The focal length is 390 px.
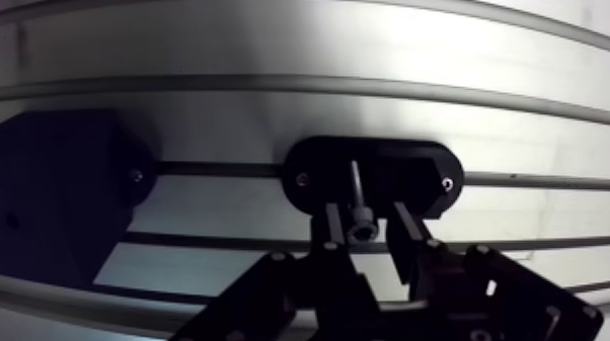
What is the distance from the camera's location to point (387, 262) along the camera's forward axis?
24.5cm

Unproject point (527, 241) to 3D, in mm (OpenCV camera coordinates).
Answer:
(162, 50, 246)

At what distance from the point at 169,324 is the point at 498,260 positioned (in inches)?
9.24

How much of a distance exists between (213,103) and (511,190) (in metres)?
0.19

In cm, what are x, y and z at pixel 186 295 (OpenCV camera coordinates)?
(-8.3, 8.9, 25.7)

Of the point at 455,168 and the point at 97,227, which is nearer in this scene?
the point at 97,227

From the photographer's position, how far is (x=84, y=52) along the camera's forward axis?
18.7 cm

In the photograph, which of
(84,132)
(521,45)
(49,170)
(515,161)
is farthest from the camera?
(515,161)

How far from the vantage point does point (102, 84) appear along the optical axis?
0.652 feet

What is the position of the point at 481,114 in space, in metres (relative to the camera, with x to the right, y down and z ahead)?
(0.102, -0.033, 0.206)

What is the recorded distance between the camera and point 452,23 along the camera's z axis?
18.6cm

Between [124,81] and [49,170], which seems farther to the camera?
[124,81]

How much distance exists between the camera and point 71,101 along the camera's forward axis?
7.81 inches

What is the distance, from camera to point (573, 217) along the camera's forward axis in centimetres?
23.5

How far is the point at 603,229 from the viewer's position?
0.24m

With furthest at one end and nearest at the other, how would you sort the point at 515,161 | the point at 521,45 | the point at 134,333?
the point at 134,333, the point at 515,161, the point at 521,45

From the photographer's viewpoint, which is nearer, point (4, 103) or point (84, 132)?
point (84, 132)

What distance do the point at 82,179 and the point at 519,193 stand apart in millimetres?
255

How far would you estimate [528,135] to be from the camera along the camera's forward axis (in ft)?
0.69

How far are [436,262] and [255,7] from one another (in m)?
0.14

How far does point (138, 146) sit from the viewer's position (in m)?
0.21

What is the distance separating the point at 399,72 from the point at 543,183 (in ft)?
0.43

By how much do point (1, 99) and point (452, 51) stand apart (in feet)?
0.92
